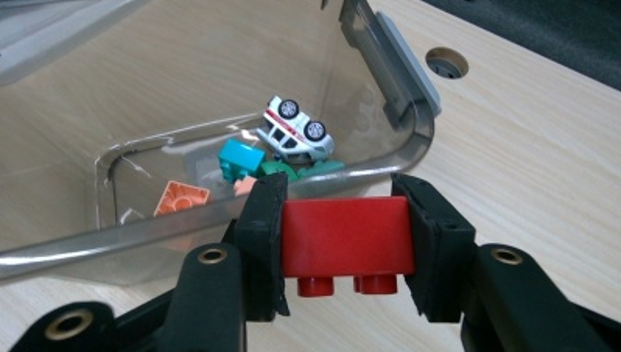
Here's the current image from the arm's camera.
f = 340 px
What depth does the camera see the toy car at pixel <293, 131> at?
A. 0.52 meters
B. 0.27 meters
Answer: B
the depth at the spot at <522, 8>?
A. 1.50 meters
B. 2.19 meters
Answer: A
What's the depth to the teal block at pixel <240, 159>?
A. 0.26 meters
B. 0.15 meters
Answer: A
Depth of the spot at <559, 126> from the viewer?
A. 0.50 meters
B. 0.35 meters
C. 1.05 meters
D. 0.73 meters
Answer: B
